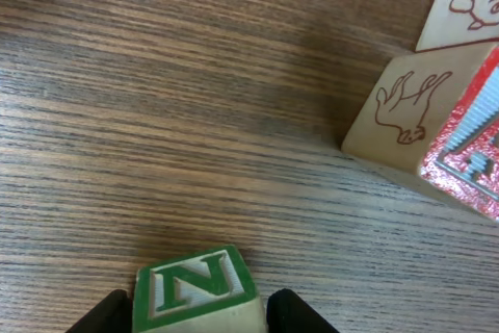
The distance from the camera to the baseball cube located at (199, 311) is 7 cm.
